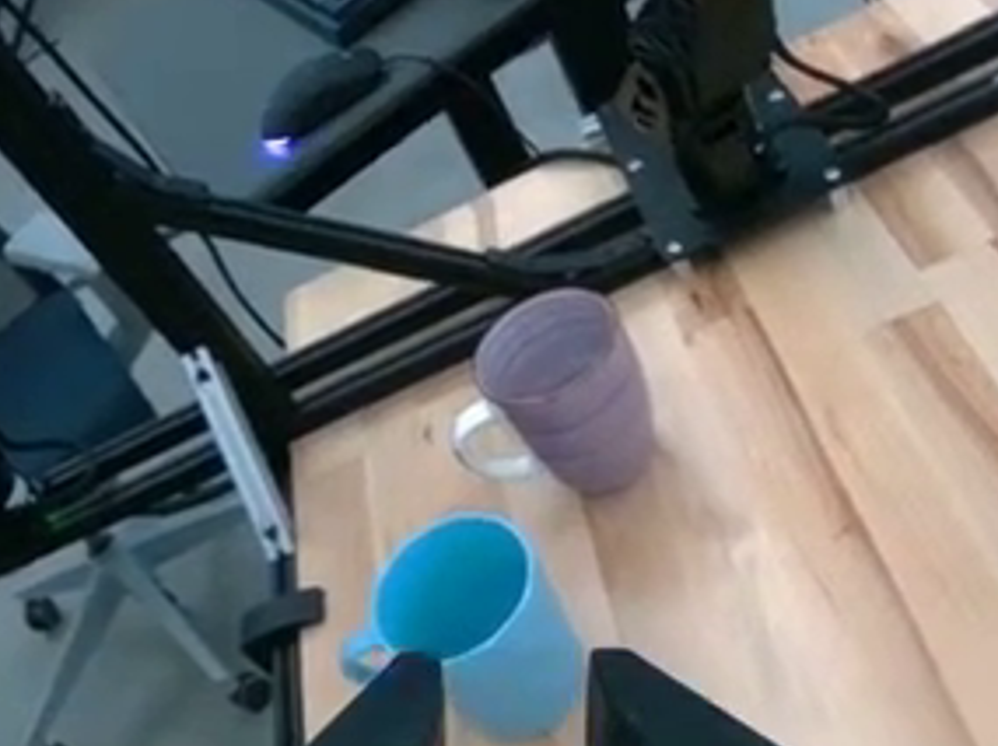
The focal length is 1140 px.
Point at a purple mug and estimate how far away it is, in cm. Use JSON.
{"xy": [555, 362], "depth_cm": 64.6}
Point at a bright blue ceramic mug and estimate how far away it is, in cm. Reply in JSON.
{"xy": [439, 618], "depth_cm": 59.7}
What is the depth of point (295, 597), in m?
0.74
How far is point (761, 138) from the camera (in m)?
0.75
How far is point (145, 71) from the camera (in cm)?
127.2
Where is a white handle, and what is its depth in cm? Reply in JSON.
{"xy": [502, 467], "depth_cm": 67.2}
